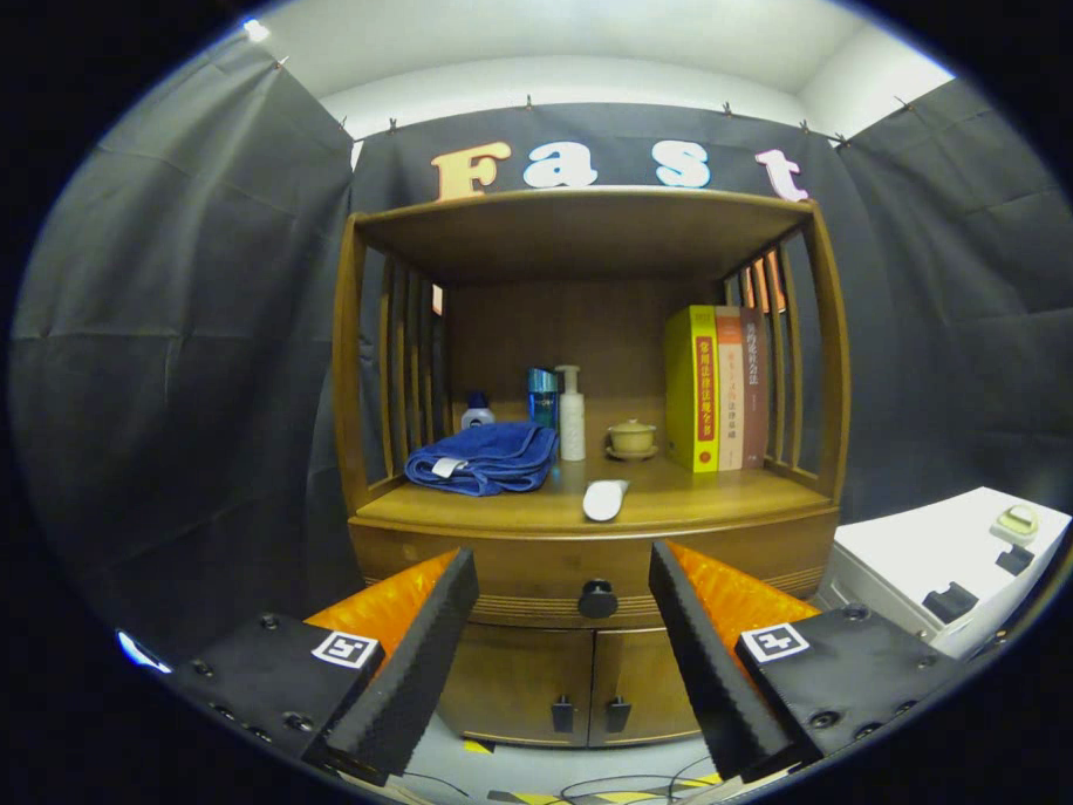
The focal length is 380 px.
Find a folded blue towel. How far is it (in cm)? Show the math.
Position in the image: (484, 457)
Endpoints: (408, 459), (554, 459)
Size in pixels = 554 − 408 = 146 px
Real size ≈ 20.8 cm
Depth = focal length × real size ÷ size in pixels = 380 × 20.8 ÷ 146 = 54.1 cm
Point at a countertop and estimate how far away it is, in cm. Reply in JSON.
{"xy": [694, 498], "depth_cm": 43.5}
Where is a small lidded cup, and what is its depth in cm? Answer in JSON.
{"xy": [631, 437], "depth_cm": 65.1}
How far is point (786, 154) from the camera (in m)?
1.16
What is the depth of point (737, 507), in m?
0.38
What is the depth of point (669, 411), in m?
0.70
